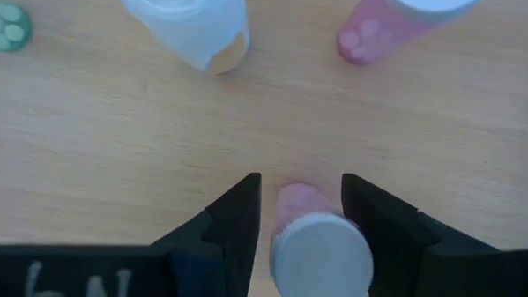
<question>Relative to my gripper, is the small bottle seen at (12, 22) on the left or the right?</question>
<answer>left</answer>
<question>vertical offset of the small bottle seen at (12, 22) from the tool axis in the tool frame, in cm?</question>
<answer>up by 5.9</answer>
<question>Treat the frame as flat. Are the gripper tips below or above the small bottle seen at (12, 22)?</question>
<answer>below</answer>
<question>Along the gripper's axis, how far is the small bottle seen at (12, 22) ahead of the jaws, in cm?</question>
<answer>3.6</answer>
